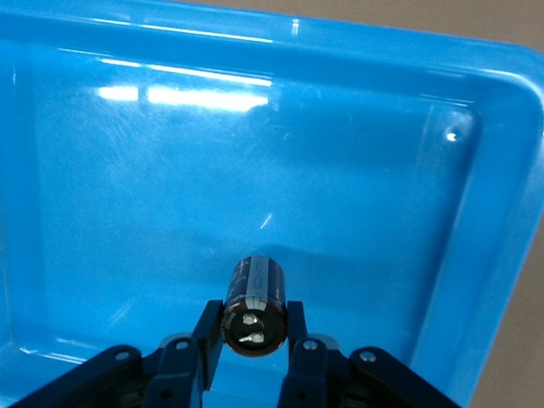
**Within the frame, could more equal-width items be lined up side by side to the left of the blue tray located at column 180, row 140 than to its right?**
No.

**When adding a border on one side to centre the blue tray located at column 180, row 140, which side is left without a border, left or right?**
Right.

